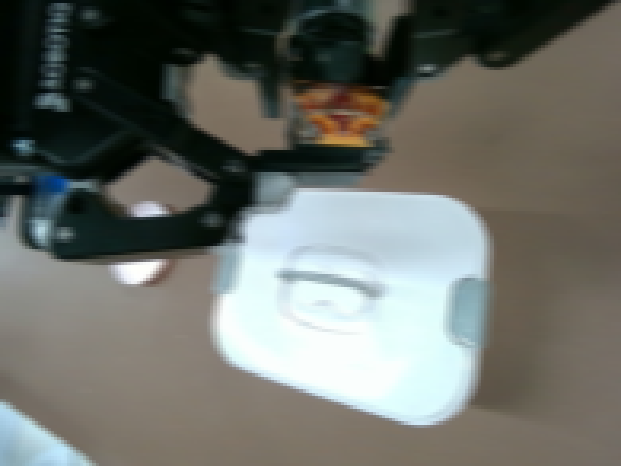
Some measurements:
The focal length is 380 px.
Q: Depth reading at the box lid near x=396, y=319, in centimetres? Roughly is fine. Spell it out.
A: thirty-nine centimetres
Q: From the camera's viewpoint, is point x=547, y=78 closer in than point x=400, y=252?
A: no
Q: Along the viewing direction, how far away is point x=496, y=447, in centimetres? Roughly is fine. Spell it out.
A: forty-five centimetres
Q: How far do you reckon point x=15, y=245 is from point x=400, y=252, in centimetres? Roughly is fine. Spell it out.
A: one hundred nineteen centimetres
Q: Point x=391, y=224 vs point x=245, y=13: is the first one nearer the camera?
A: no
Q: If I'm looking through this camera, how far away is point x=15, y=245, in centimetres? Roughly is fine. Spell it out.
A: one hundred ten centimetres
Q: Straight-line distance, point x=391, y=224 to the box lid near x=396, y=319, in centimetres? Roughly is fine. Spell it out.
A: ten centimetres
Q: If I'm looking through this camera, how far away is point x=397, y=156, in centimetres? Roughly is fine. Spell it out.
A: sixty centimetres
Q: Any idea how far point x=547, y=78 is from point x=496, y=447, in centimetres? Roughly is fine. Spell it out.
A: fifty centimetres
